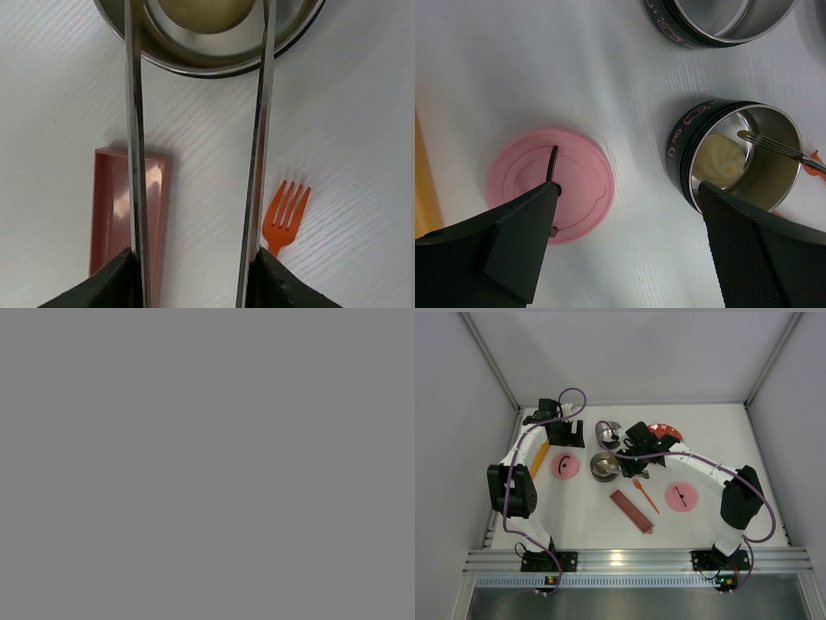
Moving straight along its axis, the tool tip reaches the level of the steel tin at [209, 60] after 6 inches.
